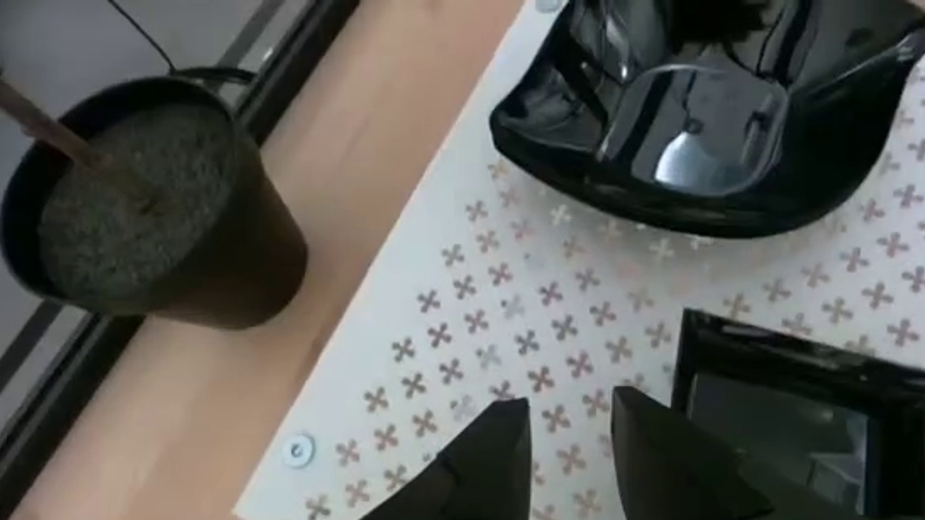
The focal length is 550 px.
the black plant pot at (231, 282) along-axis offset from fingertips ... 159 millimeters
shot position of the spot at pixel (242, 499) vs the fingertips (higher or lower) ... lower
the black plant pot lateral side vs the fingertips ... left
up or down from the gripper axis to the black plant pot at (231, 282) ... down
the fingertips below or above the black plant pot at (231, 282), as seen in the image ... below
